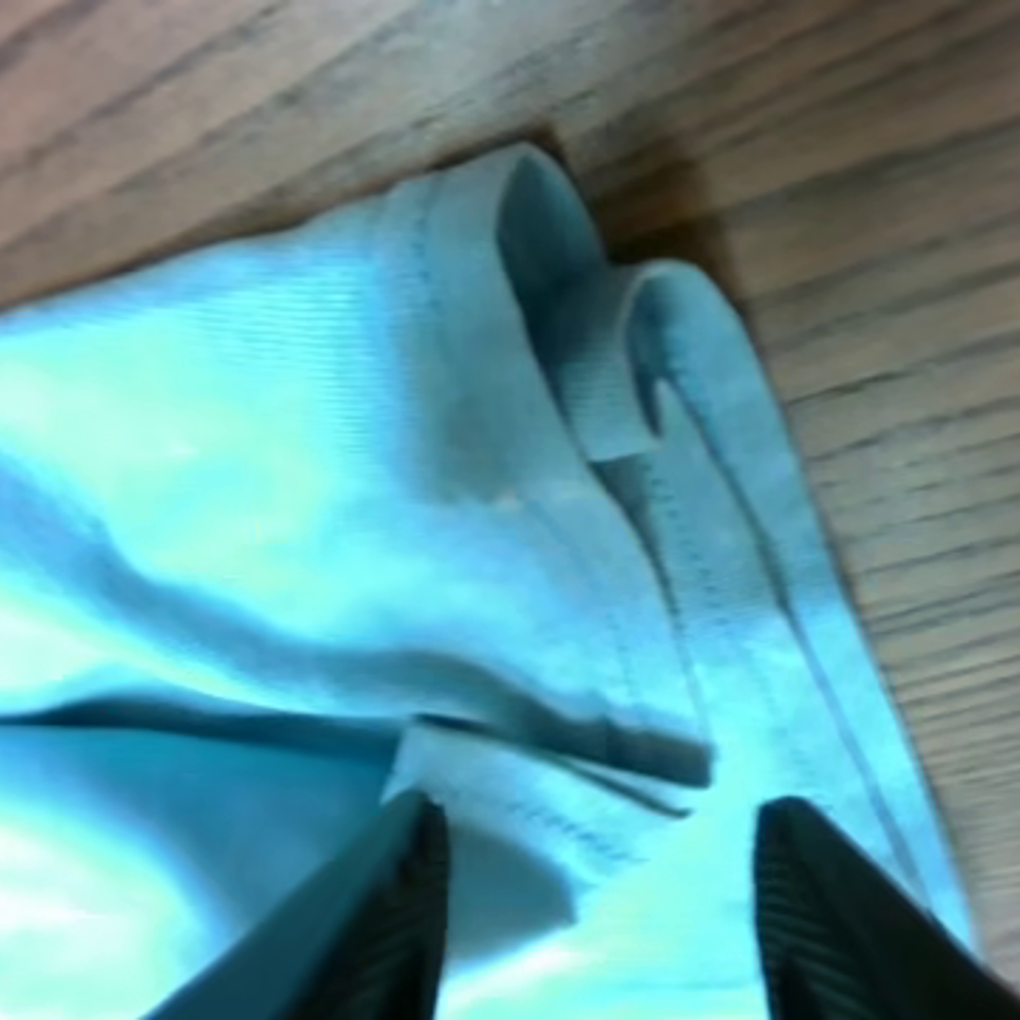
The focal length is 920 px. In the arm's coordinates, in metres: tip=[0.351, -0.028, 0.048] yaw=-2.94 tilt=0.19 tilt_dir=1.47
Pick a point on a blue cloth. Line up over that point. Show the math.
Blue cloth: at (313, 525)
Going straight down, the gripper lands at: (616, 588)
Offset right in the image ≈ -0.041 m
Offset up in the image ≈ 0.009 m
Image right, in the arm's axes = (cos(yaw), sin(yaw)) = (cos(-2.94), sin(-2.94)) = (-0.980, -0.200)
Image up, in the arm's axes = (-sin(yaw), cos(yaw)) = (0.200, -0.980)
Move = offset right × image right + offset up × image up = -0.041 × (-0.980, -0.200) + 0.009 × (0.200, -0.980) = (0.042, -0.001) m
New position = tip + move = (0.351, -0.028) + (0.042, -0.001) = (0.393, -0.029) m
Distance to move = √(0.042² + (-0.001)²) = 0.042 m
Lined up already (within 0.02 m)? 0.042 ≥ 0.02, so no
